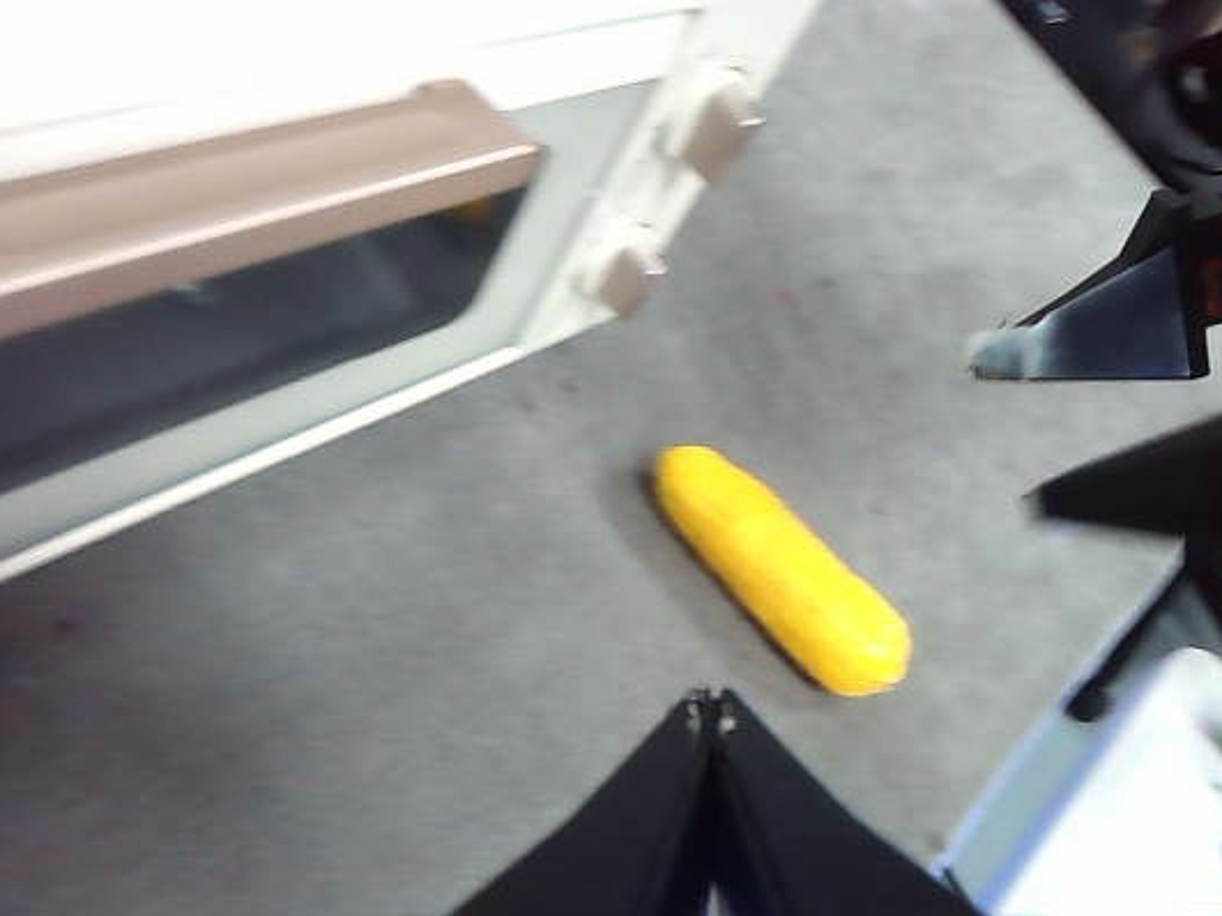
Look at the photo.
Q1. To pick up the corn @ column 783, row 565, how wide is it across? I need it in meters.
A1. ~0.045 meters.

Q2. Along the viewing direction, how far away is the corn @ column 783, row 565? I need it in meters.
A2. ~0.429 meters.

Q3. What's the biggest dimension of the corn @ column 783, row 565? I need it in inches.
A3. ~5.5 inches.

